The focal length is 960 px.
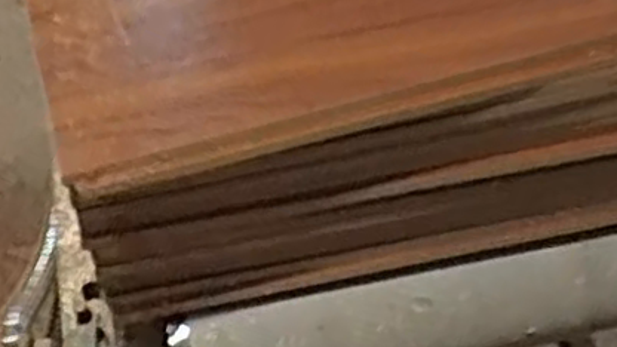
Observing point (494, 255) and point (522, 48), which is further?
point (494, 255)

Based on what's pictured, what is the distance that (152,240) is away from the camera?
0.65 meters

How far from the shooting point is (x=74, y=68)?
636 millimetres

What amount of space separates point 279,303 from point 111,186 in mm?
191

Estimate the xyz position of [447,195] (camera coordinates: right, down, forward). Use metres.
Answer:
(0.098, 0.015, 0.686)

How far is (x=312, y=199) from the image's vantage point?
25.74 inches

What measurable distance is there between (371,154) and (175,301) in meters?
0.17

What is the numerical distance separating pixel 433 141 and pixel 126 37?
221 millimetres

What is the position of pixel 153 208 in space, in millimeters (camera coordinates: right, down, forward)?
(-101, 22, 627)

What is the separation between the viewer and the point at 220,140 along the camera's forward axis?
0.57m

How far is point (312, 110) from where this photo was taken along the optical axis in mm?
588

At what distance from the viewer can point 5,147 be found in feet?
6.16

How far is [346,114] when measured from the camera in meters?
0.60

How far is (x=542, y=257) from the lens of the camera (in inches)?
29.20

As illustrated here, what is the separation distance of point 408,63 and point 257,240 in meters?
0.16

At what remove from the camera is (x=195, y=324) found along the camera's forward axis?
2.295 feet

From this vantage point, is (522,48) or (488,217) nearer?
(522,48)

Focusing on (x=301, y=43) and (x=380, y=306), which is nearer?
(x=301, y=43)

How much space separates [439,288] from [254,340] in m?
0.14

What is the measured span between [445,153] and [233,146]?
161 mm

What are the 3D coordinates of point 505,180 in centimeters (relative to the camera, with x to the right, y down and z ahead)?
(14.0, 0.5, 68.9)
